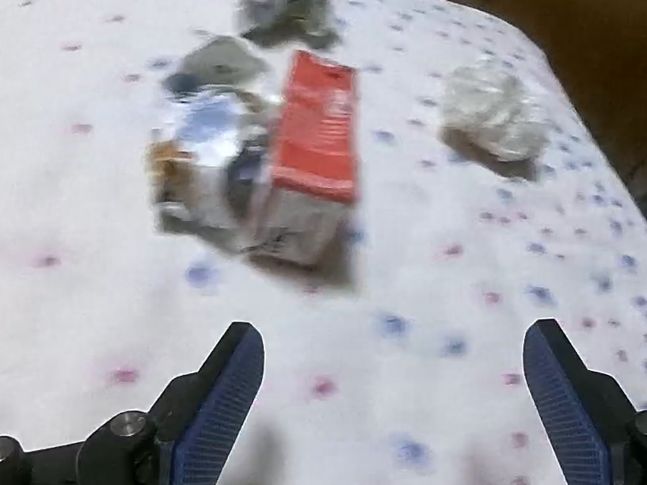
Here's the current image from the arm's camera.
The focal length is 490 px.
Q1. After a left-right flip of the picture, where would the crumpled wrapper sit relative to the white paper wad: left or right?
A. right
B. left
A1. A

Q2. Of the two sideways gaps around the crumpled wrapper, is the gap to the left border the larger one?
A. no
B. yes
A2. A

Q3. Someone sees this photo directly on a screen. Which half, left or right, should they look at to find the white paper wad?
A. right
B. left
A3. A

